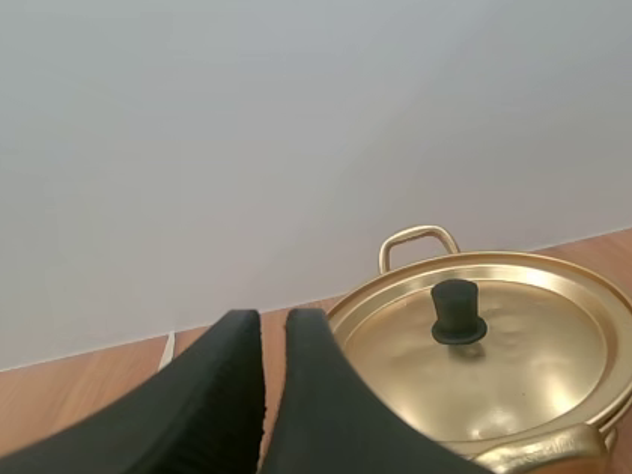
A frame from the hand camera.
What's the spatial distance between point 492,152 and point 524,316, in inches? 8.3 inches
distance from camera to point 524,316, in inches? 11.8 inches
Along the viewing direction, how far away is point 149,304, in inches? 20.5 inches
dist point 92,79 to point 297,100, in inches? 6.0 inches
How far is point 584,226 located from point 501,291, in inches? 8.8 inches
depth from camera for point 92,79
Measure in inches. 17.3 inches
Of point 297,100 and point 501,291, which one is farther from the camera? point 297,100
